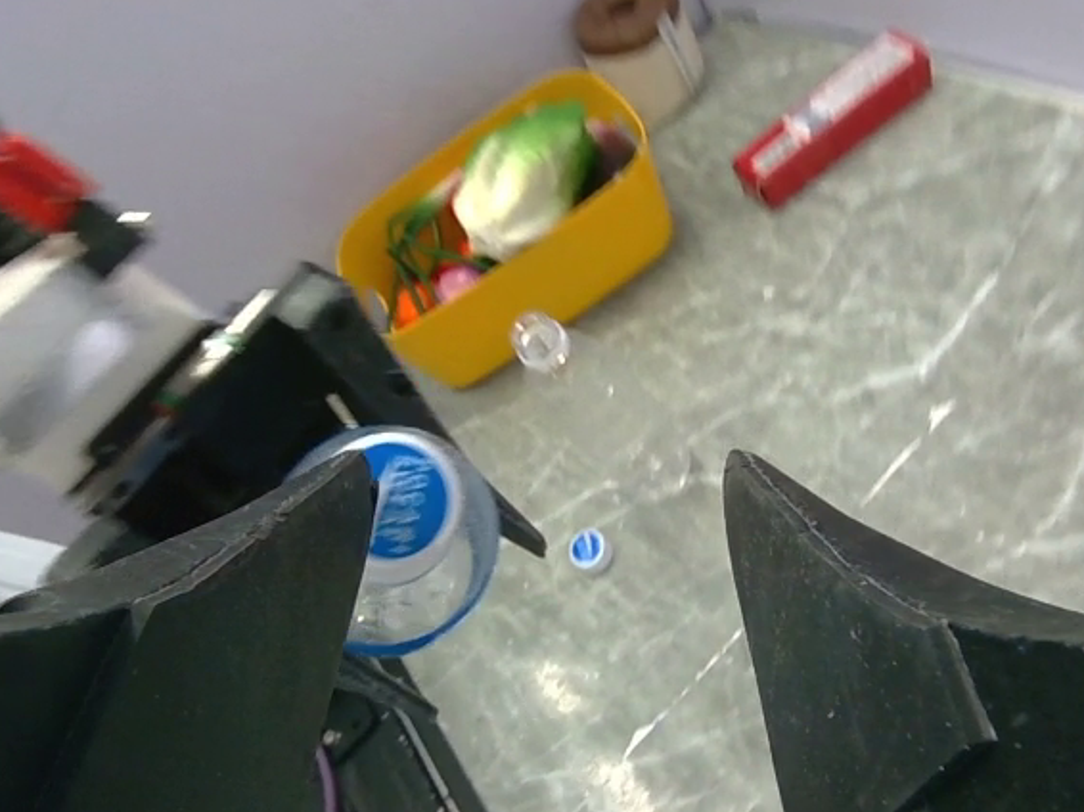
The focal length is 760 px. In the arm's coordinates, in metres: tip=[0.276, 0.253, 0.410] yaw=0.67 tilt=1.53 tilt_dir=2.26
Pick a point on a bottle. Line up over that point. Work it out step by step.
Bottle: pixel (431, 558)
Going straight down, the gripper lands at: (858, 783)
Gap right in the picture ≈ -0.049 m
Gap up in the picture ≈ 0.003 m
Picture right, in the arm's axes = (cos(yaw), sin(yaw)) = (cos(0.67), sin(0.67)) = (0.784, 0.621)
Picture up, in the arm's axes = (-sin(yaw), cos(yaw)) = (-0.621, 0.784)
Move = gap right × picture right + gap up × picture up = -0.049 × (0.784, 0.621) + 0.003 × (-0.621, 0.784) = (-0.040, -0.028) m
Target = tip + move = (0.276, 0.253) + (-0.040, -0.028) = (0.236, 0.225) m
Length of the move = √((-0.040)² + (-0.028)²) = 0.049 m
Lined up before moving (within 0.02 m)? 0.049 ≥ 0.02, so no
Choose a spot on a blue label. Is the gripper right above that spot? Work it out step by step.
Blue label: pixel (410, 516)
Going straight down, the gripper lands at: (858, 783)
Gap right in the picture ≈ -0.054 m
Gap up in the picture ≈ 0.014 m
Picture right, in the arm's axes = (cos(yaw), sin(yaw)) = (cos(0.67), sin(0.67)) = (0.784, 0.621)
Picture up, in the arm's axes = (-sin(yaw), cos(yaw)) = (-0.621, 0.784)
Move = gap right × picture right + gap up × picture up = -0.054 × (0.784, 0.621) + 0.014 × (-0.621, 0.784) = (-0.051, -0.023) m
Target = tip + move = (0.276, 0.253) + (-0.051, -0.023) = (0.225, 0.230) m
Length of the move = √((-0.051)² + (-0.023)²) = 0.056 m
Lined up (within 0.02 m)? 0.056 ≥ 0.02, so no
